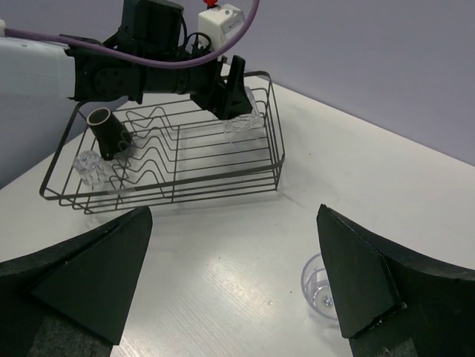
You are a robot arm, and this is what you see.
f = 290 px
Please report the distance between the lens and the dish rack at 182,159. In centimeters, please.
62.2 centimeters
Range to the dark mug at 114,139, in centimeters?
60.1 centimeters
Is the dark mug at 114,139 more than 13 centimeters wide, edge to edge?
No
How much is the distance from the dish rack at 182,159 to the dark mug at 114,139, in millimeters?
144 millimeters
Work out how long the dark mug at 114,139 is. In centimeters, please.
9.7 centimeters
